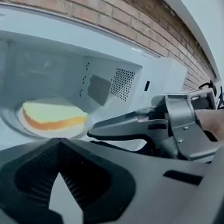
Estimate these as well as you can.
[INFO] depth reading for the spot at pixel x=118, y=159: 8.8cm
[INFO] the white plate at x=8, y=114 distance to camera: 19.8cm
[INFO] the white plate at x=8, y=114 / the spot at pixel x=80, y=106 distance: 25.9cm
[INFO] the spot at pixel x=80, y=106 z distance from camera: 42.9cm
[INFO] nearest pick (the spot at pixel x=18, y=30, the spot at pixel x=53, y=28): The spot at pixel x=18, y=30
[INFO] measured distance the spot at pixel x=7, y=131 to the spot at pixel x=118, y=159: 20.5cm
